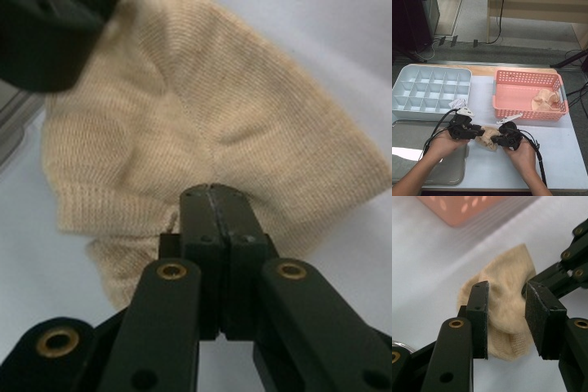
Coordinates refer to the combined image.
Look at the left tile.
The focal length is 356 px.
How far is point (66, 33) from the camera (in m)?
0.07
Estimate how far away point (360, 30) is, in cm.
12.5
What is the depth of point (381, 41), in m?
0.12
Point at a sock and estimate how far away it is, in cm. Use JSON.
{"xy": [195, 123], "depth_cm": 9.6}
